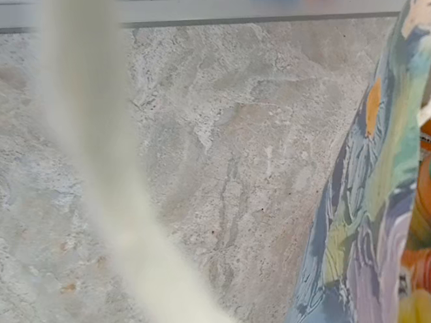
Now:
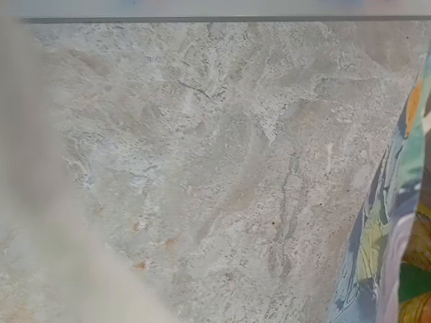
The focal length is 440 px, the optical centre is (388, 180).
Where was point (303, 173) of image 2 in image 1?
[242, 178]
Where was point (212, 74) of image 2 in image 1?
[140, 82]
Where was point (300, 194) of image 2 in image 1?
[240, 200]
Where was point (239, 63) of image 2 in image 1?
[170, 69]
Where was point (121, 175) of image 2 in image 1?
[44, 194]
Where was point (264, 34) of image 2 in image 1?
[194, 38]
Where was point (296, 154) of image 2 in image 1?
[234, 160]
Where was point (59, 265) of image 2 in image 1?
out of view
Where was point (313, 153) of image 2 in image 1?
[251, 158]
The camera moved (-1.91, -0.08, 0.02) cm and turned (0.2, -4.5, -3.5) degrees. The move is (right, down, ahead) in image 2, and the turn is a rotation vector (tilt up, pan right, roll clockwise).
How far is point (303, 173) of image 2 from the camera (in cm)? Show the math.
Match in image 1: (242, 178)
Lens distortion: small
Corrected for the turn = (242, 178) rotated by (-0.2, 4.5, 3.5) degrees = (280, 172)
Shift in x = 280 - 303 = -23 px
Pixels from centre = 280 - 388 = -108 px
Depth = (focal length * move right - pixels from centre * move ahead) / shift = (440 * (-1.91) - (-108) * 0.02) / (-23) = (-840.4 - (-2.16)) / (-23) = -838.24 / (-23) = 36.4 cm
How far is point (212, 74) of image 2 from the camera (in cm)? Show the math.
Match in image 1: (140, 82)
Lens distortion: small, but non-square pixels can throw off triangulation
Estimated depth ≈ 37.6 cm
